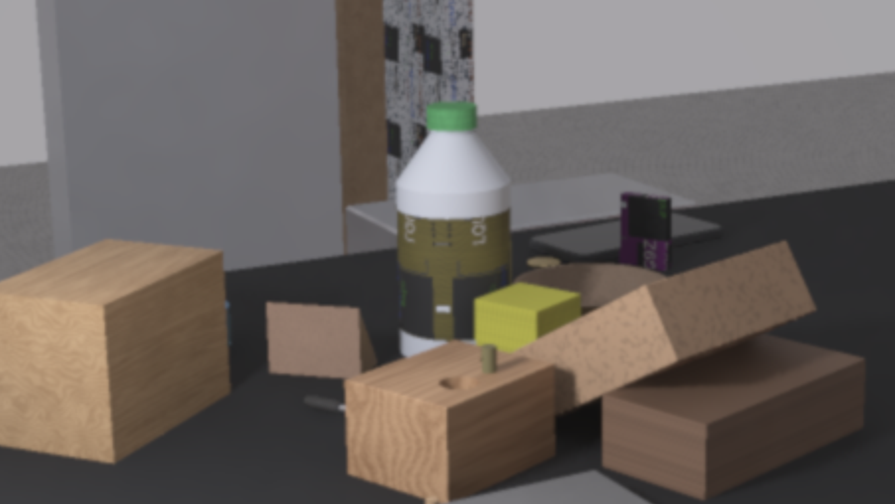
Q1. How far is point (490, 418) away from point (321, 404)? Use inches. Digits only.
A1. 5.7

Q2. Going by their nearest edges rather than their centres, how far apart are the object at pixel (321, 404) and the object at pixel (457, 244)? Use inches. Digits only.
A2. 3.7

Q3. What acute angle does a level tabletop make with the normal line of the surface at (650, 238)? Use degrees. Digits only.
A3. 0

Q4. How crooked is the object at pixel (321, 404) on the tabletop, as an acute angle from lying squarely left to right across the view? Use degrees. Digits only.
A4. 33

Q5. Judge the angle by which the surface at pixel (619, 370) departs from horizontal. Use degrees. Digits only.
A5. 90

